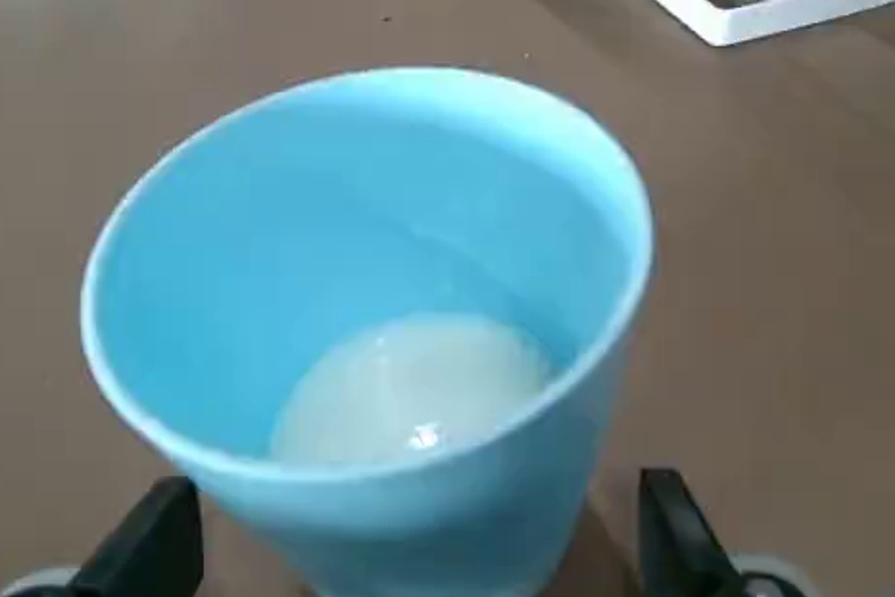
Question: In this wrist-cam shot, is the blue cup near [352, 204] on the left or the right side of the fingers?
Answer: Left.

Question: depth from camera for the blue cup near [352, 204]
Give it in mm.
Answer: 146 mm.

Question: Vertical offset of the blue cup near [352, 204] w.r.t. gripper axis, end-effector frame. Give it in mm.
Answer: Up: 58 mm.

